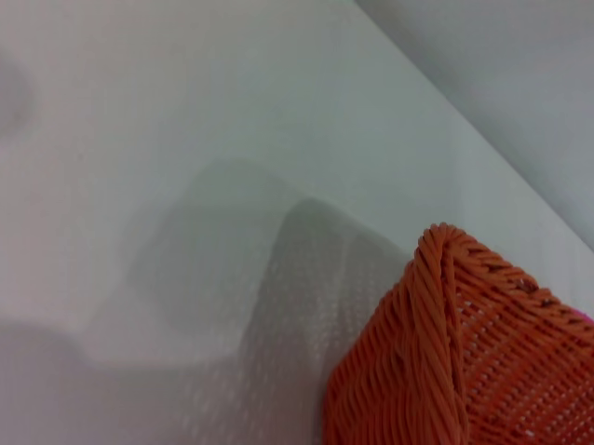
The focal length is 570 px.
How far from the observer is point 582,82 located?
436 mm

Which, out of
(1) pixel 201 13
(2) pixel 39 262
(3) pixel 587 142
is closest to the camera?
(2) pixel 39 262

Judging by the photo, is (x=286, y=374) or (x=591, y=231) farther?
(x=591, y=231)

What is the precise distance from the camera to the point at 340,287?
0.964 feet

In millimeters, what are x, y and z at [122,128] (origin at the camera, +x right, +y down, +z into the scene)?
(-68, -37, 222)

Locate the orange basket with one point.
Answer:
(446,372)

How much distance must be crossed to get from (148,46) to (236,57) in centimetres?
5.1

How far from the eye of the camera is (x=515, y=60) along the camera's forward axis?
1.398 feet

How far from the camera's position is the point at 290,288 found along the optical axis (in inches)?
10.49

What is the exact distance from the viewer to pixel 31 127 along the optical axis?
0.196m

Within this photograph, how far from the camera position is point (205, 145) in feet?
0.819

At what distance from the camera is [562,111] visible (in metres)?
0.466

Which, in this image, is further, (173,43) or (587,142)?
(587,142)

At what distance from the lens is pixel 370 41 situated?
14.99 inches

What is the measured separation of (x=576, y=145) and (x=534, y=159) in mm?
38

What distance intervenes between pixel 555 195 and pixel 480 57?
0.213 m

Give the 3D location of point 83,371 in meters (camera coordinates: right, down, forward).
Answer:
(-0.070, 0.049, 0.186)

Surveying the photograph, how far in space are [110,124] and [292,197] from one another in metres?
0.098
